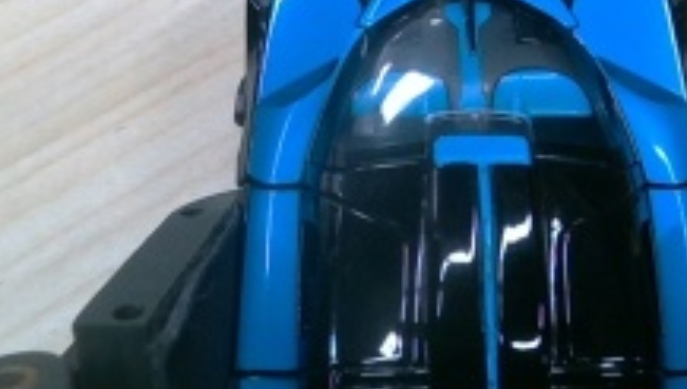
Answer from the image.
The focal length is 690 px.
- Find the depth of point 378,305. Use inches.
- 3.1 inches
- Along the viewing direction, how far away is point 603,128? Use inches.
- 3.2 inches
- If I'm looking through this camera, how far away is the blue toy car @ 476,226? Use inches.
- 3.1 inches
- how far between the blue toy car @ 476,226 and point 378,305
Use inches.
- 0.6 inches
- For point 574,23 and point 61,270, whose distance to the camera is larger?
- Point 61,270
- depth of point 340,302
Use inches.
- 3.2 inches
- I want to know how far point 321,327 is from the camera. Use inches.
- 3.2 inches
